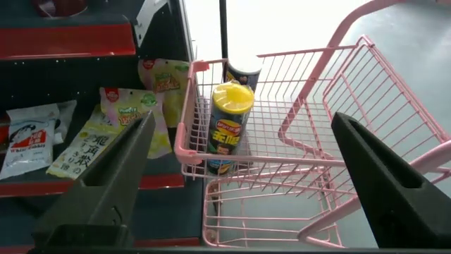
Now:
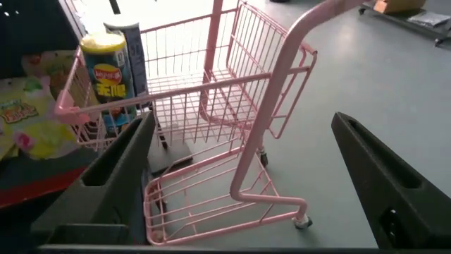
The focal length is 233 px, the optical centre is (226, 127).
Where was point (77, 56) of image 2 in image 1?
[190, 78]
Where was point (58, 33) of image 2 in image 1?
[173, 43]
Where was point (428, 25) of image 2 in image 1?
out of view
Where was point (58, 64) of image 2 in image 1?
[166, 73]
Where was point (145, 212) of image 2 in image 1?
[204, 210]
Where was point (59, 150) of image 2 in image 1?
[154, 154]
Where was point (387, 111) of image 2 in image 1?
out of view
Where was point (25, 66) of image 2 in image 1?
[139, 69]
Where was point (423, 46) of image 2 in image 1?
out of view
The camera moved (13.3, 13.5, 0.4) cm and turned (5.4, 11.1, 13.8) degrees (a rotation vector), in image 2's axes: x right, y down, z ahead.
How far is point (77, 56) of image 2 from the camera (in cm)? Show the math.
Match in image 1: (190, 78)
Lens distortion: small
Corrected for the turn = (190, 78) rotated by (-5.4, -11.1, -13.8) degrees = (134, 114)
Disparity in y = 114 − 56 = 58 px
Pixels from centre = 114 − 127 = -13 px
Depth = (focal length × move down − pixels from centre × move ahead) / disparity = (233 × 13.5 − (-13) × 0.4) / 58 = (3145.5 − (-5.2)) / 58 = 3150.7 / 58 = 54.3 cm
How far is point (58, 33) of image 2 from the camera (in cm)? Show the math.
Match in image 1: (173, 43)
Lens distortion: small
Corrected for the turn = (173, 43) rotated by (-5.4, -11.1, -13.8) degrees = (108, 83)
Disparity in x = 108 − 58 = 50 px
Pixels from centre = 108 − 226 = -118 px
Depth = (focal length × move right − pixels from centre × move ahead) / disparity = (233 × 13.3 − (-118) × 0.4) / 50 = (3098.9 − (-47.2)) / 50 = 3146.1 / 50 = 62.9 cm
